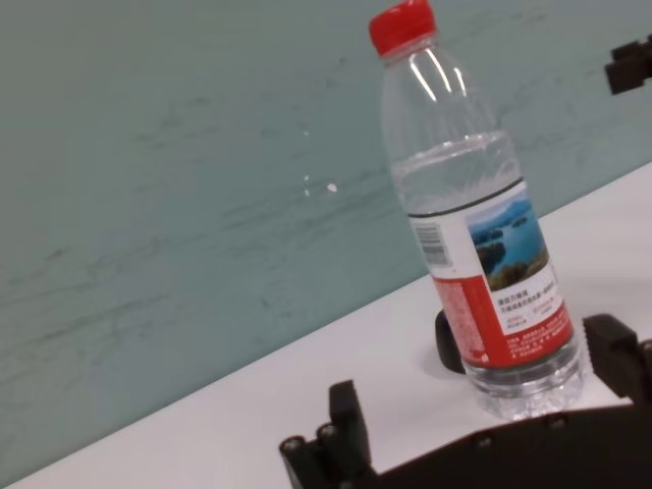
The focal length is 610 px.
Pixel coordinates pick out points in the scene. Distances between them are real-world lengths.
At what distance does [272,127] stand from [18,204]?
0.23 metres

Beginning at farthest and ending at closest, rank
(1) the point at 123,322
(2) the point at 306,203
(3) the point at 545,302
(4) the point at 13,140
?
(2) the point at 306,203 > (1) the point at 123,322 > (4) the point at 13,140 > (3) the point at 545,302

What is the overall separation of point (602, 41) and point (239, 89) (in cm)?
42.7

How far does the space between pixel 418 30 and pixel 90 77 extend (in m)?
0.33

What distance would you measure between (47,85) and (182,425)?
29.9 cm

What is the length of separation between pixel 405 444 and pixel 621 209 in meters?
0.40

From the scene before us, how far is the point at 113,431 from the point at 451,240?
38.5 cm

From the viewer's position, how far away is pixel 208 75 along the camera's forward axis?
550 millimetres

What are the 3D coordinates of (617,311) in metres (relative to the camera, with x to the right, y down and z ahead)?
(0.193, 0.038, 0.419)

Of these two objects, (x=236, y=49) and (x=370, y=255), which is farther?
(x=370, y=255)

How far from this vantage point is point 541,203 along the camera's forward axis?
69.4 cm

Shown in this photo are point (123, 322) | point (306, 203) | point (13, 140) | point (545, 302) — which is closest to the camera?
point (545, 302)

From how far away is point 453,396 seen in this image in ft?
1.27

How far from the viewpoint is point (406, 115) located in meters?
0.31

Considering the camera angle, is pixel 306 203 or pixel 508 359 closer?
pixel 508 359

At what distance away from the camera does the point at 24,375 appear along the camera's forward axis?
0.52 m

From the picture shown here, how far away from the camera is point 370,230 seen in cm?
62.1

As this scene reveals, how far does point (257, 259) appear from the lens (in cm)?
58.1

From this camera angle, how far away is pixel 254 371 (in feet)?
1.84

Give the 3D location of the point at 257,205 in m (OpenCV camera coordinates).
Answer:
(-0.072, -0.048, 0.576)

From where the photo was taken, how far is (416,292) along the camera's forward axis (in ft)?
1.98

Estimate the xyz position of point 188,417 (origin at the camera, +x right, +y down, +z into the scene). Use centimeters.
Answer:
(-12.1, 13.5, 51.5)

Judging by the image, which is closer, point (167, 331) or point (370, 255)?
point (167, 331)
